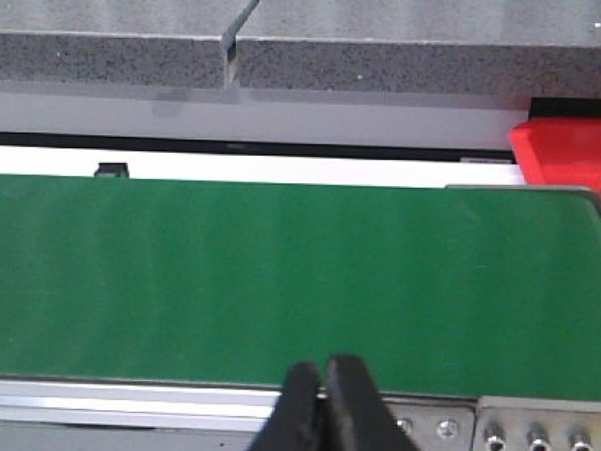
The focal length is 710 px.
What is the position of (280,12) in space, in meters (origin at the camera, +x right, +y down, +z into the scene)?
(-0.016, -0.166, 0.560)

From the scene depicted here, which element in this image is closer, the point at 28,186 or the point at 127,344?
the point at 127,344

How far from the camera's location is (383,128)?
0.55 metres

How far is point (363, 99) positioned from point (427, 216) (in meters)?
0.21

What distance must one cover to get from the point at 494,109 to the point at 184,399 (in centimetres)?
35.7

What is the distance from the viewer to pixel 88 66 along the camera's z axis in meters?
0.53

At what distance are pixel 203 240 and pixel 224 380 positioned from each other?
3.61 inches

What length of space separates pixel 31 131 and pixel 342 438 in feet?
1.83

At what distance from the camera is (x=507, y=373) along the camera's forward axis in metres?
0.26

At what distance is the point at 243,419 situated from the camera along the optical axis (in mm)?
257

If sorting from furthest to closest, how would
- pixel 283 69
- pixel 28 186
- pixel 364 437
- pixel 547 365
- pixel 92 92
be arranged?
1. pixel 92 92
2. pixel 283 69
3. pixel 28 186
4. pixel 547 365
5. pixel 364 437

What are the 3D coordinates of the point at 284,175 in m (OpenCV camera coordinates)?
(-0.012, -0.038, 0.535)

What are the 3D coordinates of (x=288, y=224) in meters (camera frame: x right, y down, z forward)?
(-0.006, 0.000, 0.342)

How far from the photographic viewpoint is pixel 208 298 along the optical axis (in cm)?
29.5

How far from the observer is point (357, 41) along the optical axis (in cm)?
50.0

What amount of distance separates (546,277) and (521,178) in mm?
233

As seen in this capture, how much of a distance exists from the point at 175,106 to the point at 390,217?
268mm

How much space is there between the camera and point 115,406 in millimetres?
260

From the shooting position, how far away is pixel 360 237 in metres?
0.33

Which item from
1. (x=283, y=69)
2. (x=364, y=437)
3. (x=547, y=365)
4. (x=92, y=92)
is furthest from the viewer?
(x=92, y=92)

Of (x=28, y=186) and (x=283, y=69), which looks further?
(x=283, y=69)

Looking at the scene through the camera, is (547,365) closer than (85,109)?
Yes

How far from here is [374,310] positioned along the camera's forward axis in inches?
11.27
